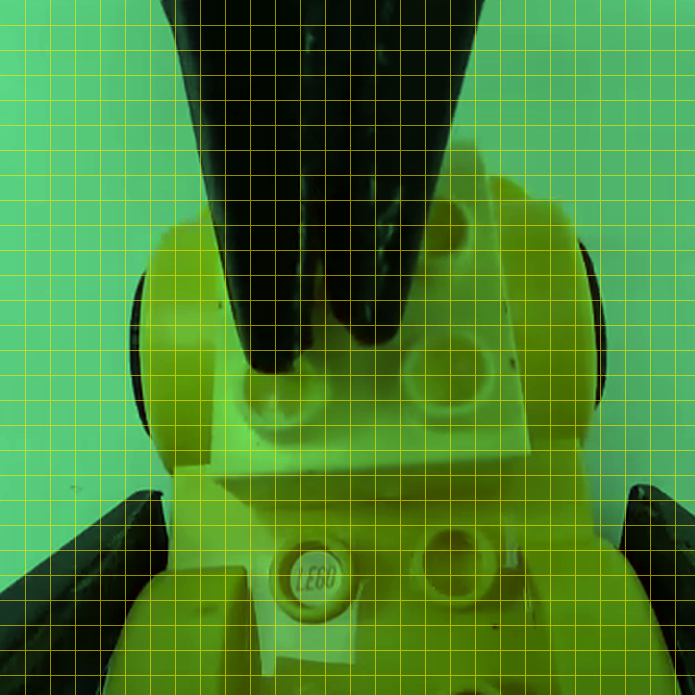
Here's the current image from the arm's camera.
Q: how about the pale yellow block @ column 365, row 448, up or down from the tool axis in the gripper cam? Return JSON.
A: {"result": "up"}
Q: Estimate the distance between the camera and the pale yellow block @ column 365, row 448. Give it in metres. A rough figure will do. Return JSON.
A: {"result_m": 0.07}
